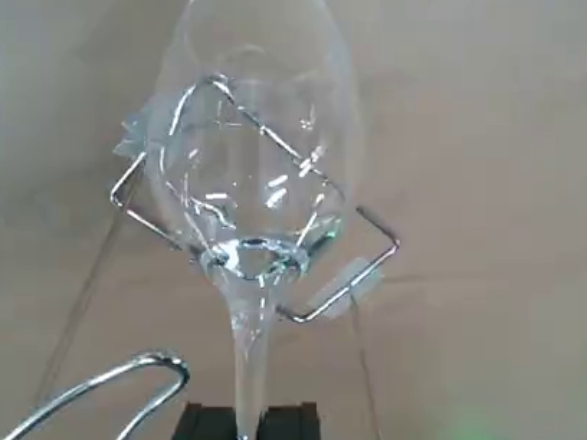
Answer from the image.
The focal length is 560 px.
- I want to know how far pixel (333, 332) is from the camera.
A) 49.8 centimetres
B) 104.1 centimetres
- A
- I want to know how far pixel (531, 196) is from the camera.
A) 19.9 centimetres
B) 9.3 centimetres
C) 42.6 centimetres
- C
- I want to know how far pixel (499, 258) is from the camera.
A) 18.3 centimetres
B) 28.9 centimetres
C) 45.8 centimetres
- C
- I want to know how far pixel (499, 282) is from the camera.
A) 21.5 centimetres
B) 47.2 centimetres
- B
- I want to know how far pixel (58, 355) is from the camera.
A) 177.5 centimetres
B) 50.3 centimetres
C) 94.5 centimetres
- B
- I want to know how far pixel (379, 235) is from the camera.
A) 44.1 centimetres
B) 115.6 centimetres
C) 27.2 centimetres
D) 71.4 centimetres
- A
